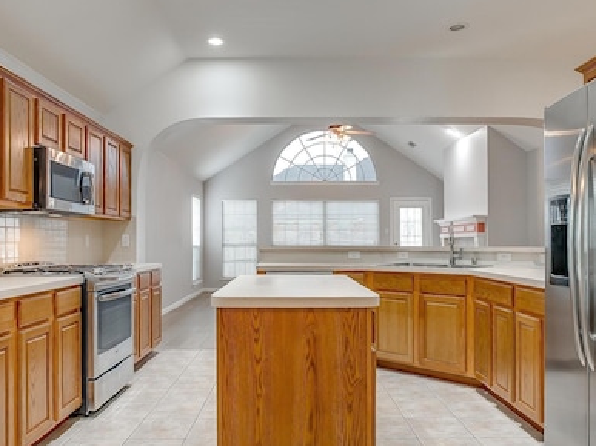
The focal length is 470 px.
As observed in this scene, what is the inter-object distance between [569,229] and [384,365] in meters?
2.56

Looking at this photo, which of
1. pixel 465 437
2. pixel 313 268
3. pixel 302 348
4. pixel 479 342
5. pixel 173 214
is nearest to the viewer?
pixel 302 348

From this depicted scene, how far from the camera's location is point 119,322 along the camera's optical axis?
11.0 ft

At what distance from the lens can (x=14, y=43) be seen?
3.27 m

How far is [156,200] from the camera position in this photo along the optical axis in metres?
6.72

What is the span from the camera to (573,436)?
6.22ft

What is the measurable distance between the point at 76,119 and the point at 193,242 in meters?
5.92

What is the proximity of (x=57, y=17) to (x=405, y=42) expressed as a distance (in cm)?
275

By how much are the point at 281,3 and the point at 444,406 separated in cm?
309

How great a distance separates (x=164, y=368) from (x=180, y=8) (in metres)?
2.91

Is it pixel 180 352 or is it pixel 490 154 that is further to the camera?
pixel 490 154

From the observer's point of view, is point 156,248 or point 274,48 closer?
point 274,48

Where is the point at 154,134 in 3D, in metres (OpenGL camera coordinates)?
(-1.41, 0.86, -4.70)

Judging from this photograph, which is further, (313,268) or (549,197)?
(313,268)

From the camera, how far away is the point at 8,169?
9.00 ft

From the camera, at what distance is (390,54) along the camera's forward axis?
4.51 m

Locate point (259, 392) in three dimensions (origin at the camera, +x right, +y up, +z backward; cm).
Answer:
(-15, -66, -181)

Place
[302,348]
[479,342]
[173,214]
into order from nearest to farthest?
[302,348] < [479,342] < [173,214]

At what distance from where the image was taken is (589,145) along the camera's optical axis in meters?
1.79

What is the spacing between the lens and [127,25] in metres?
3.67

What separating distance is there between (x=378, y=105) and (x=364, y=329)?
320cm

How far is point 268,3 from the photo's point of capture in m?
3.61

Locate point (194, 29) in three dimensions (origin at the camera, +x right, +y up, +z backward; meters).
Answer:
(-0.86, 1.60, -4.02)
